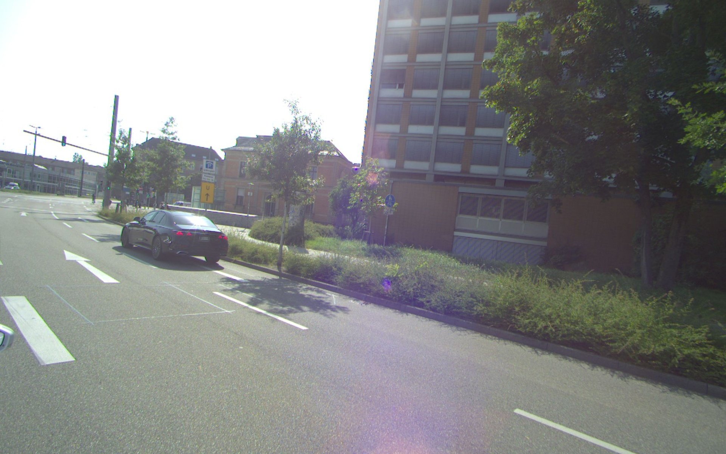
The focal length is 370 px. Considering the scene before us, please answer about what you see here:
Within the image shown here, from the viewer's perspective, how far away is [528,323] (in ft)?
21.4

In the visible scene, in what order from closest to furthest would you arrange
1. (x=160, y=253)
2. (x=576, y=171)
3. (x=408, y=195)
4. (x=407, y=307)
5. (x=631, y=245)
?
1. (x=407, y=307)
2. (x=160, y=253)
3. (x=576, y=171)
4. (x=631, y=245)
5. (x=408, y=195)

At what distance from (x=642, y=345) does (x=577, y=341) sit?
0.87 metres

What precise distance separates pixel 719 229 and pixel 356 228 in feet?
89.5

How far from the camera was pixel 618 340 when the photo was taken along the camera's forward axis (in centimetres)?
591

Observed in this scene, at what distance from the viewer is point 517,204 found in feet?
79.8

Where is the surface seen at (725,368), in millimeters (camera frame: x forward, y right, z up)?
(5226, 5057, -1771)

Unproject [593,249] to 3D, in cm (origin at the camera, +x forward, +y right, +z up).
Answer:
(2256, 1387, -72)

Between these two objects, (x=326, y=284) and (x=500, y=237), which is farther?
(x=500, y=237)

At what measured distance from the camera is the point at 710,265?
59.7 feet

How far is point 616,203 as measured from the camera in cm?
2218

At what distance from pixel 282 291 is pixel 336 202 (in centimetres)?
2817

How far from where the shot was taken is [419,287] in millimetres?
8430

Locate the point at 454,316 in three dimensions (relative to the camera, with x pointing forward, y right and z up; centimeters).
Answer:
(772, 186, -157)

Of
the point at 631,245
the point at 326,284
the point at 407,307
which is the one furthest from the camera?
the point at 631,245

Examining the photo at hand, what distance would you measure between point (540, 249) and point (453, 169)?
16074 mm

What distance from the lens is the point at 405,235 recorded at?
26766 millimetres

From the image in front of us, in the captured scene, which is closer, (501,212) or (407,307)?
(407,307)

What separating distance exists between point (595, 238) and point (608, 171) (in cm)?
1311

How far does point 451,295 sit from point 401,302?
123 cm

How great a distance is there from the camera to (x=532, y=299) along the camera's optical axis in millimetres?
7118

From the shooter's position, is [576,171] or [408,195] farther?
[408,195]

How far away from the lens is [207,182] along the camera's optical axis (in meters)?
16.7
